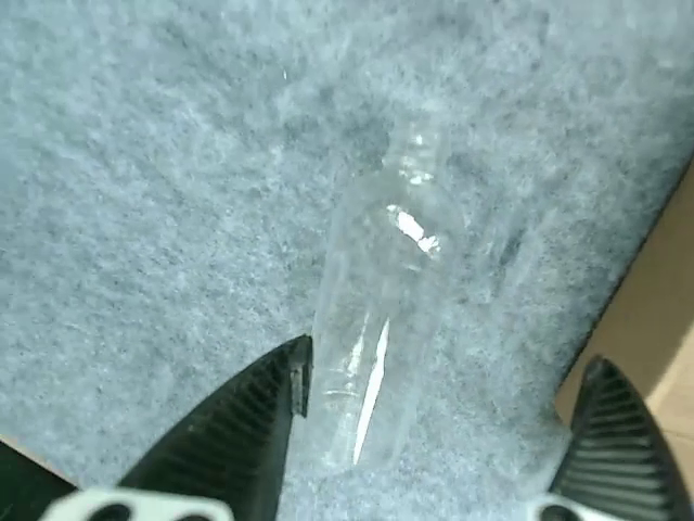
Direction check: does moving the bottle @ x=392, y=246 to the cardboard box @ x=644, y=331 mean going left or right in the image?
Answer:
right
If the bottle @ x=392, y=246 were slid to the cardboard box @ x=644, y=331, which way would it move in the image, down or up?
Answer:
down
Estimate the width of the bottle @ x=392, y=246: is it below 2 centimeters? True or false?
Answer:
false
